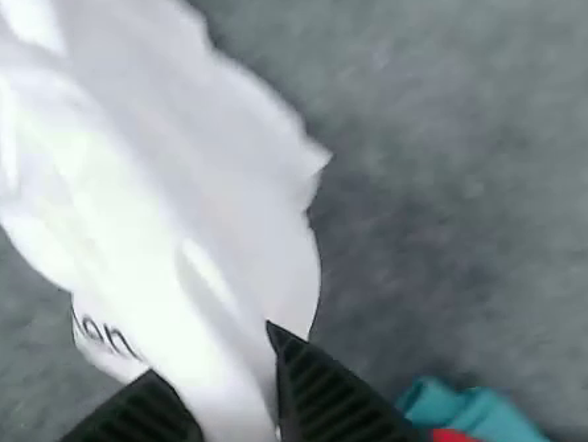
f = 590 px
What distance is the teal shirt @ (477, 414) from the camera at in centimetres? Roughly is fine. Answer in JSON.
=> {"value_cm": 28}
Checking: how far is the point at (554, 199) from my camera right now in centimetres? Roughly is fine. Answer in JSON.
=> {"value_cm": 31}
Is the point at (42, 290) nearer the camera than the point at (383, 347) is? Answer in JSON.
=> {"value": true}
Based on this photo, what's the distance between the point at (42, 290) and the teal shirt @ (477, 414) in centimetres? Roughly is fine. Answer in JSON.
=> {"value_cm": 20}
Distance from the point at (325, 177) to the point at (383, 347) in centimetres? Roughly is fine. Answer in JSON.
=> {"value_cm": 9}
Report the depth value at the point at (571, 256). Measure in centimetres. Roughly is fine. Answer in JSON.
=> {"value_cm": 32}
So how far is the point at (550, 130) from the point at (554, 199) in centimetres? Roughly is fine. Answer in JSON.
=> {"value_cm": 4}
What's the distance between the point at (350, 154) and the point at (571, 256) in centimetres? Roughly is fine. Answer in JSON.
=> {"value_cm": 14}
